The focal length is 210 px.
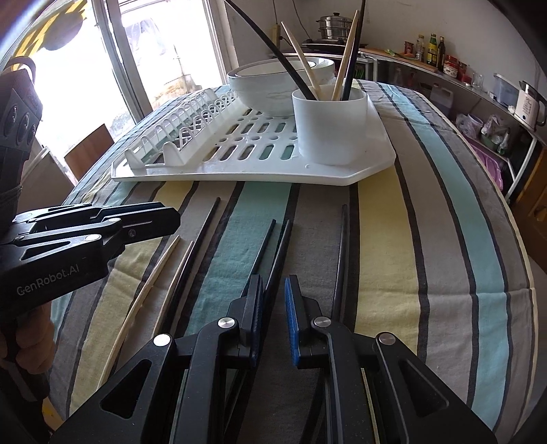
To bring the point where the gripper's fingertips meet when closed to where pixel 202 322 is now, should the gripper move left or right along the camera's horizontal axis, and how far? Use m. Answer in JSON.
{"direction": "left", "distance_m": 0.046}

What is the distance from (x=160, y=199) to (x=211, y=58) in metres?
1.45

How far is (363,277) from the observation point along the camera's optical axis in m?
0.13

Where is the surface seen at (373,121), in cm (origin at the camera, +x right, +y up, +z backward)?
(12.4, 13.2, -21.3)

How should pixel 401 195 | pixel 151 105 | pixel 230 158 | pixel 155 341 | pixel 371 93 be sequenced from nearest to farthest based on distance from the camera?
pixel 155 341 < pixel 401 195 < pixel 230 158 < pixel 371 93 < pixel 151 105

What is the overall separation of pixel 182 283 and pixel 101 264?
0.254ft

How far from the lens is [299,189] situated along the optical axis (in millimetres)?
181

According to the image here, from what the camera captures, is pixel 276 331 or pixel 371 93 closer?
pixel 276 331

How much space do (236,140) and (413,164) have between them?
8.40 inches

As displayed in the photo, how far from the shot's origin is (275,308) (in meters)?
0.12

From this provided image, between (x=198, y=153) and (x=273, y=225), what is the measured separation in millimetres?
147

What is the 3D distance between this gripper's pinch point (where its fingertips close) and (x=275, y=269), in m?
0.01

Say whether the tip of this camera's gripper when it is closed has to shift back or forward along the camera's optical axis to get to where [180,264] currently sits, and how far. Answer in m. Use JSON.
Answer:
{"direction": "forward", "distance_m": 0.021}

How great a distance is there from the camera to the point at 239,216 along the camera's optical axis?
0.562 ft

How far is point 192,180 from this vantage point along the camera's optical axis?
198 mm

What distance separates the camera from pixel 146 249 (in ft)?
0.54

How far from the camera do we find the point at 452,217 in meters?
0.14

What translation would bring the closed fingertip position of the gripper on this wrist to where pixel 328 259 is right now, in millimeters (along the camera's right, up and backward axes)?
(37, 16, -9)

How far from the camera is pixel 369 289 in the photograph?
4.74 inches

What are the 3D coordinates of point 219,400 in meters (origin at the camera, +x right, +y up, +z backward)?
(-0.015, -0.050, -0.045)

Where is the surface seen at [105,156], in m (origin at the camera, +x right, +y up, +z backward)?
(-0.382, 0.167, -0.351)

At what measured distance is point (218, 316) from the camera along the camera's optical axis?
123 mm

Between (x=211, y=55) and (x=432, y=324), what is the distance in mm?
1631

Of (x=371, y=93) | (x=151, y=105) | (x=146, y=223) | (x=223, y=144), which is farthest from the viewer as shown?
(x=151, y=105)

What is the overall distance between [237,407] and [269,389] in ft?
0.08

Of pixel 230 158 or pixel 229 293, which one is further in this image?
pixel 230 158

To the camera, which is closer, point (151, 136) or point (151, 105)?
point (151, 136)
